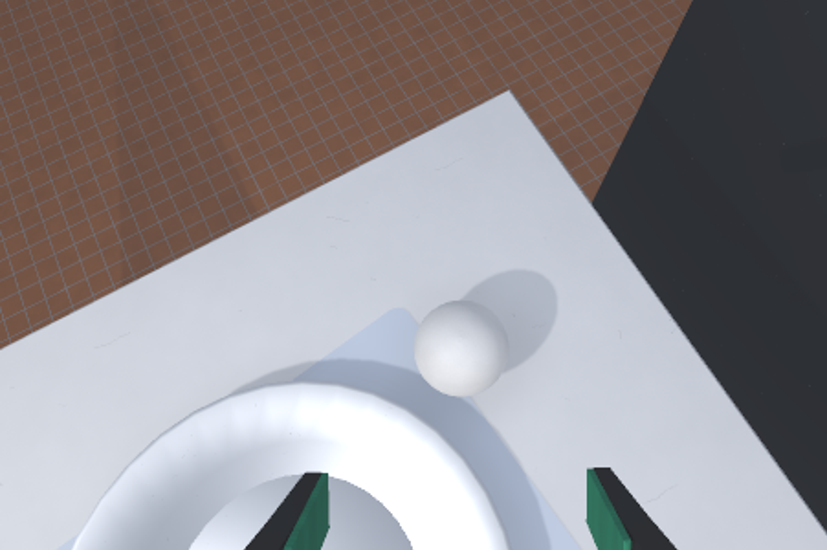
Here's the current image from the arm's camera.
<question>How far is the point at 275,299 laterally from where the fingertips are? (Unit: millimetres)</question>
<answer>left: 130 millimetres</answer>
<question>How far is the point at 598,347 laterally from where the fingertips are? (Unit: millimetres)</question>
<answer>right: 98 millimetres</answer>
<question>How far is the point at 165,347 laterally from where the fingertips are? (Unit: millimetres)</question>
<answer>left: 203 millimetres</answer>
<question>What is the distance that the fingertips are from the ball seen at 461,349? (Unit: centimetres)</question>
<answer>17.9 centimetres</answer>
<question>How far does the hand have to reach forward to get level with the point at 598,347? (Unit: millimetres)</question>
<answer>235 millimetres</answer>
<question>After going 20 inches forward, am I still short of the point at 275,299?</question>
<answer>no</answer>
